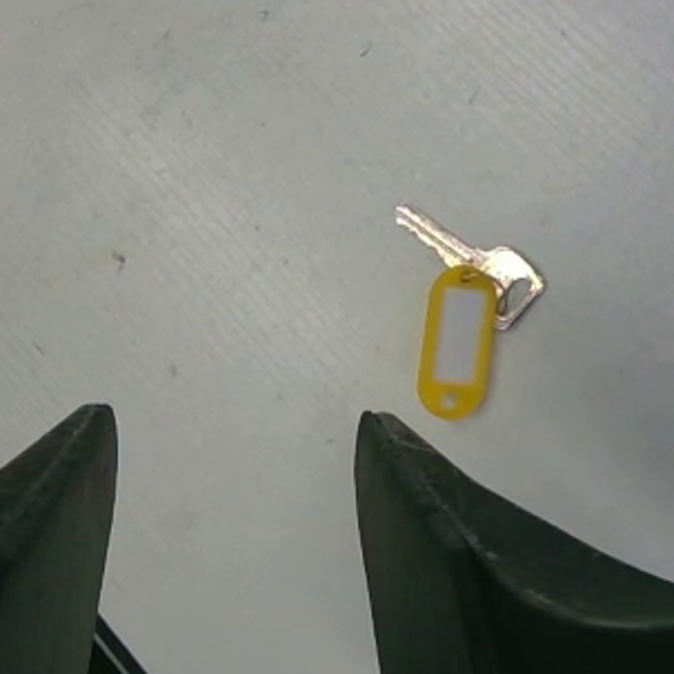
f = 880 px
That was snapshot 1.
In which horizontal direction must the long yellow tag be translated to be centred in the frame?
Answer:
Left
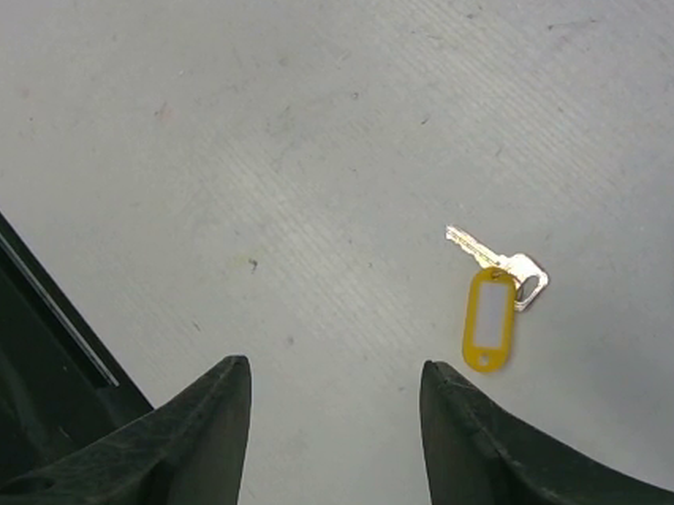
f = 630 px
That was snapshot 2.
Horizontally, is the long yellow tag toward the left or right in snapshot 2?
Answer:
Right
